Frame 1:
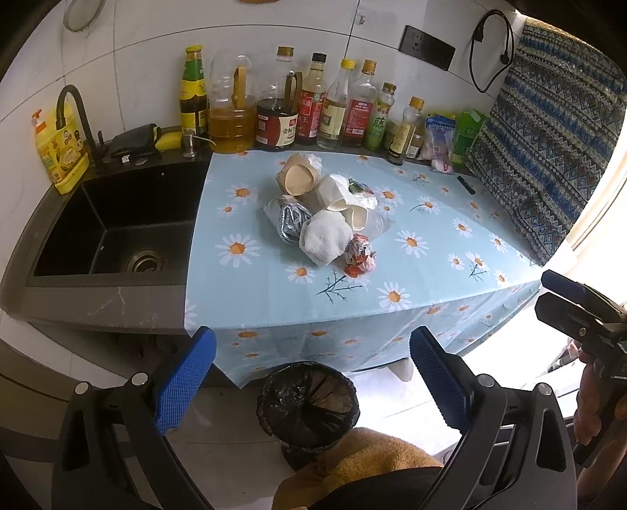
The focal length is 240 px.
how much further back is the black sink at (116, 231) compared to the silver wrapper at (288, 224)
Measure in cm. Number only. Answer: 19.6
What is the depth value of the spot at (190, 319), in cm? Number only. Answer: 27.5
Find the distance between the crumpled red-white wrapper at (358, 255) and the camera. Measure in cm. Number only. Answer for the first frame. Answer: 33.0
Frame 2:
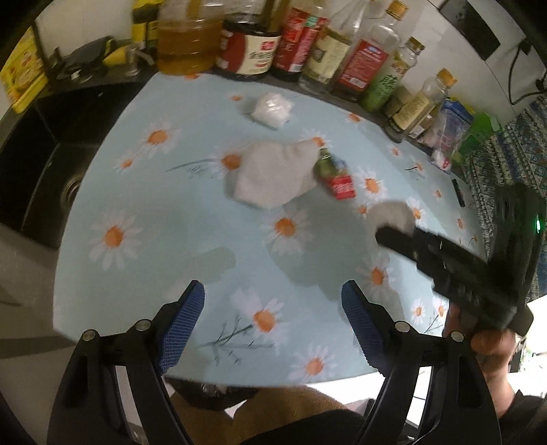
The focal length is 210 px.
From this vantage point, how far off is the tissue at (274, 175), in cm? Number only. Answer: 20.1
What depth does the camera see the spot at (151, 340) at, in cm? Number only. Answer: 6.4
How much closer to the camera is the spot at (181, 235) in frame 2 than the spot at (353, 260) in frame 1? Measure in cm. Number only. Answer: 14.7
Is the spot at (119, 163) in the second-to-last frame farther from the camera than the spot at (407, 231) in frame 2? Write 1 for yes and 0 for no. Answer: 1
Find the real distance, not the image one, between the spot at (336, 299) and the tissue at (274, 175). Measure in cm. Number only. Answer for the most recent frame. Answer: 14.6
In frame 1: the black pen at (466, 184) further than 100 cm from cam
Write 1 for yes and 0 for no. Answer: 0
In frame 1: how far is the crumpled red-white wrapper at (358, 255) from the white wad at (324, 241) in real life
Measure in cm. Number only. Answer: 5.2
